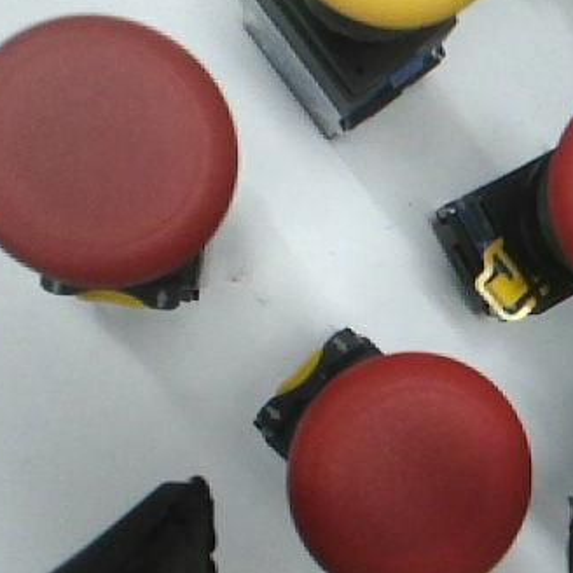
The width of the red button is 1.5 inches.
The depth of the red button is 5.1 inches.
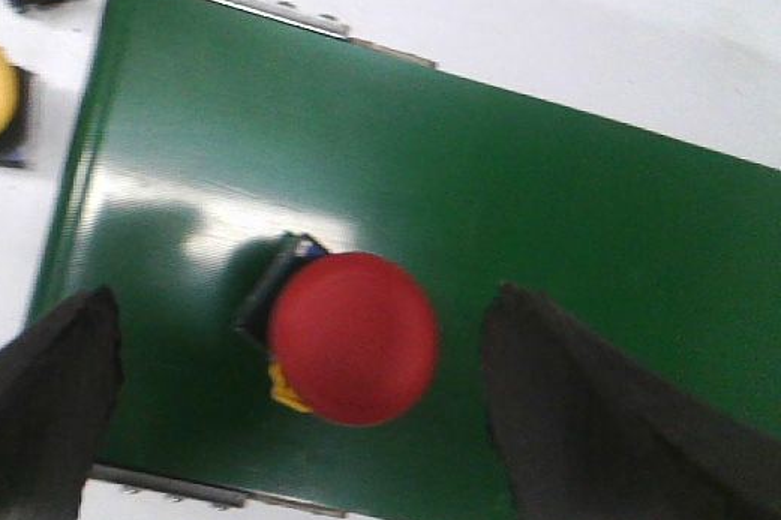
The depth of the green belt is 10.0 inches.
